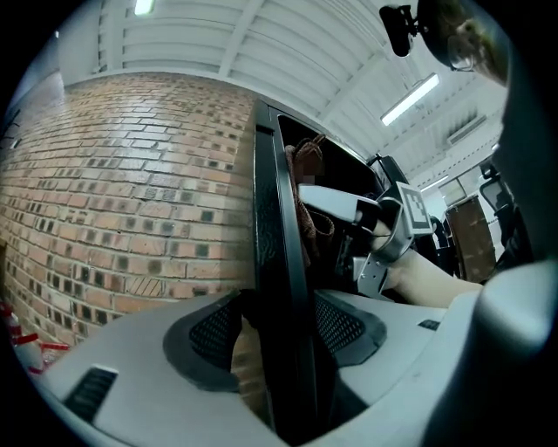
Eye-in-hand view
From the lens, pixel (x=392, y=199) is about 11.7 cm away.
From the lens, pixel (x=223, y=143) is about 57.9 cm away.
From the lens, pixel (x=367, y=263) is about 12.3 cm away.
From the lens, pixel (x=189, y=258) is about 35.2 cm away.
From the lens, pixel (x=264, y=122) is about 14.7 cm away.
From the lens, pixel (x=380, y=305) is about 6.2 cm away.
